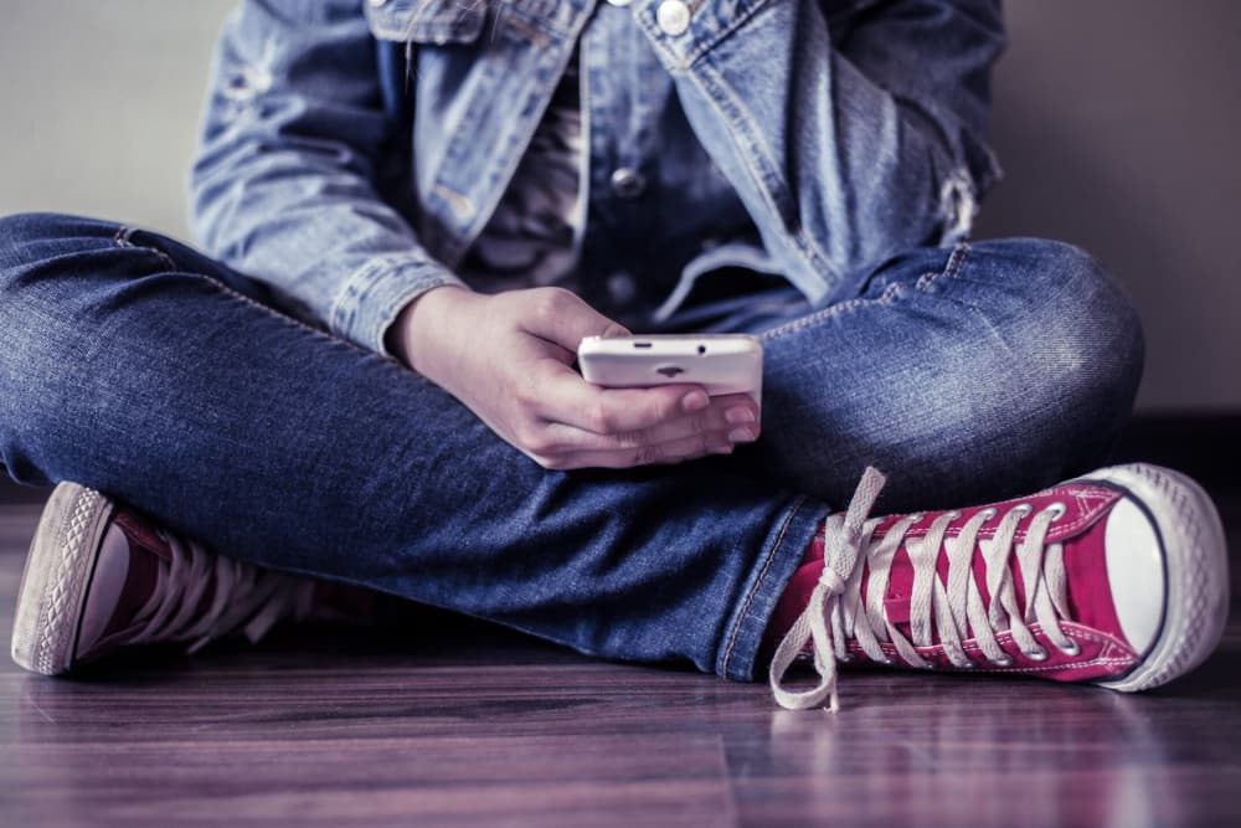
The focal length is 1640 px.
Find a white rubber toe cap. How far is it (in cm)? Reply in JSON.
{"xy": [1136, 574], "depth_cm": 70.5}
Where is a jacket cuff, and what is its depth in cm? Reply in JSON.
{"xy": [382, 297], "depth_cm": 84.0}
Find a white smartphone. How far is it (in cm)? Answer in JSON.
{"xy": [674, 361], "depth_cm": 71.4}
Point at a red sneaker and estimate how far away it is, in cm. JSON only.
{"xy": [1019, 587], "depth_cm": 74.9}
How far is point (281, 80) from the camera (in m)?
0.937
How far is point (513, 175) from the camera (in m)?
0.944
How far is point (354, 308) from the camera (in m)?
0.850
